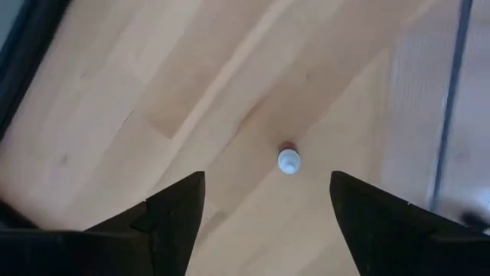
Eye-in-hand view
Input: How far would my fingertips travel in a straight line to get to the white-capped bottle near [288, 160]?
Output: about 10.2 cm
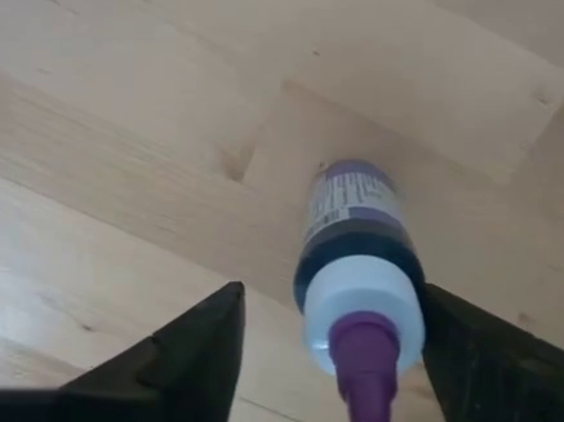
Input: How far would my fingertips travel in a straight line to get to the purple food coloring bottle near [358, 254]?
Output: about 1.7 cm
